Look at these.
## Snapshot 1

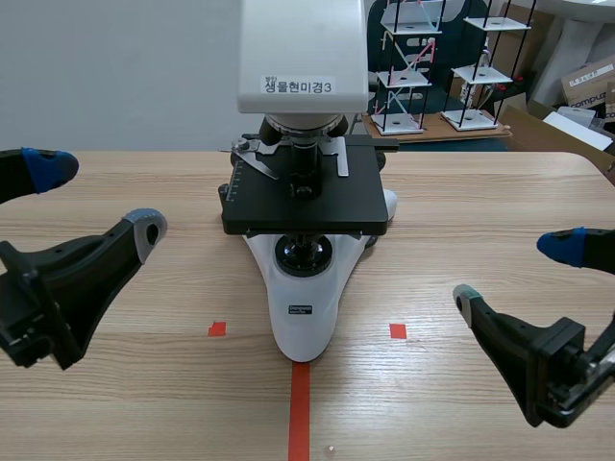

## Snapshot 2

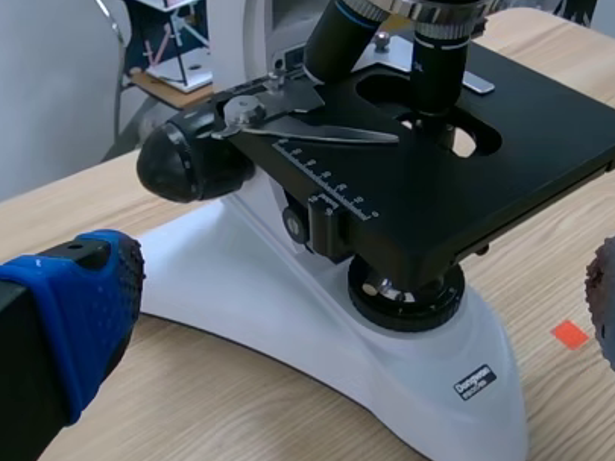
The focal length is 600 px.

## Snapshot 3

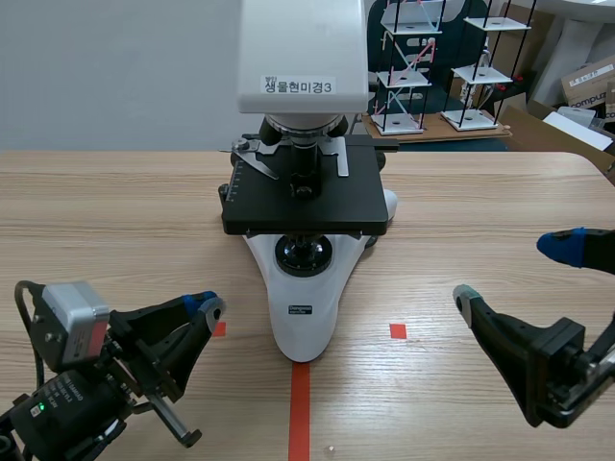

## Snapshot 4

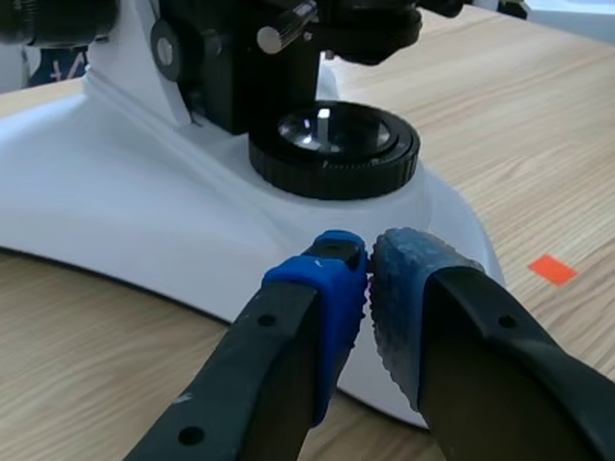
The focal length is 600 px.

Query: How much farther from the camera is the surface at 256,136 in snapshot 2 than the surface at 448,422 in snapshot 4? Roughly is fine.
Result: 0.16 metres
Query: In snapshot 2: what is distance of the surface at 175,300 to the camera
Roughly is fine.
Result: 0.39 metres
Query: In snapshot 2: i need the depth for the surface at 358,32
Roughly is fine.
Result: 0.26 metres
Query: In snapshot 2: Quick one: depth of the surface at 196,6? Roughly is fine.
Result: 1.19 metres
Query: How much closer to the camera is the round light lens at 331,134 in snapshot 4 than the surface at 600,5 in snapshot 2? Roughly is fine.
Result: 1.53 metres
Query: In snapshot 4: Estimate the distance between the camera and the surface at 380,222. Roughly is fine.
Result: 0.21 metres
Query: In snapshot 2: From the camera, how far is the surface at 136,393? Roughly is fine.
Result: 0.38 metres
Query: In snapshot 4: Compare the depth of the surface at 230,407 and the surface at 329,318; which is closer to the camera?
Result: the surface at 230,407
